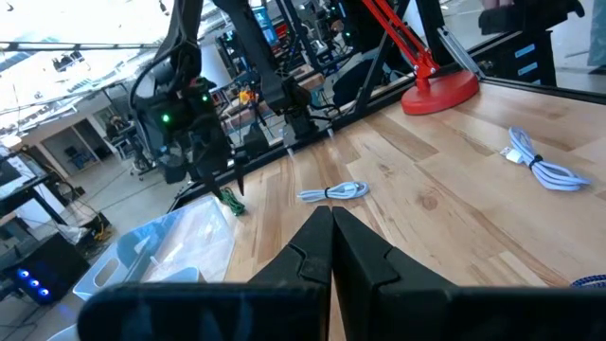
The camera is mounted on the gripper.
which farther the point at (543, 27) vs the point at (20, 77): the point at (20, 77)
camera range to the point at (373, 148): 0.58 metres
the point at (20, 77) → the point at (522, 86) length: 5.83 metres
